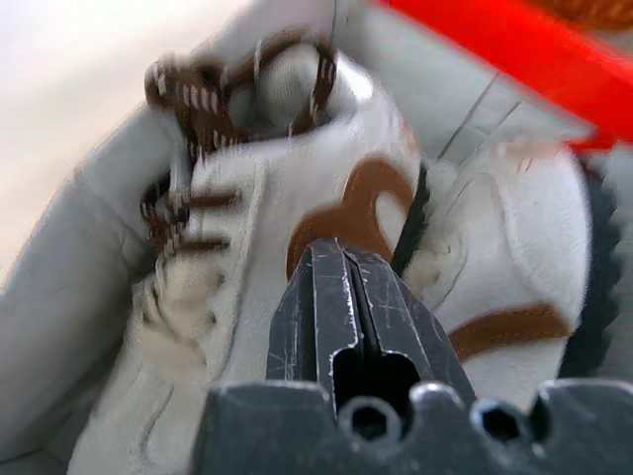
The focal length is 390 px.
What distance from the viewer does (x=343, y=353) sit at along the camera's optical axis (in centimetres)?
6.0

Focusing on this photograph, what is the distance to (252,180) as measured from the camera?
10.5 cm

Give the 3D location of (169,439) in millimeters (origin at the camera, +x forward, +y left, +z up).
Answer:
(96, 35, -50)

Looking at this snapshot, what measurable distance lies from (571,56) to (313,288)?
0.365ft

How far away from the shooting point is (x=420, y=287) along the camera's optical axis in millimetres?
117

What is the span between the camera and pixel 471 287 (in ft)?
0.345

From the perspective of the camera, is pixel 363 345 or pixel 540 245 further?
pixel 540 245

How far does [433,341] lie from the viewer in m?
0.067

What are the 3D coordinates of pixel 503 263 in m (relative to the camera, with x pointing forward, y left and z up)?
(0.102, -0.050, -0.006)

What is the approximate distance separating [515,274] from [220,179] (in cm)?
8.1

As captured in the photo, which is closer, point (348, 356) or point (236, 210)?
point (348, 356)

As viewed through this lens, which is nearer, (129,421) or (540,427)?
(540,427)

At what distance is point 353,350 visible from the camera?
60 millimetres

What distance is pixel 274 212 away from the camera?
0.347ft

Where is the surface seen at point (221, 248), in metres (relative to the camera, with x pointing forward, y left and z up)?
(0.103, 0.024, -0.003)

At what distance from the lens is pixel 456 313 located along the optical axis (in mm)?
104

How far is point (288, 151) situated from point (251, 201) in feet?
0.059

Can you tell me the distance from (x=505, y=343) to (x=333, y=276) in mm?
54

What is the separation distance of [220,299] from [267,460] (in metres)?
0.054

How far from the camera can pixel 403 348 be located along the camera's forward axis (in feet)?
0.199
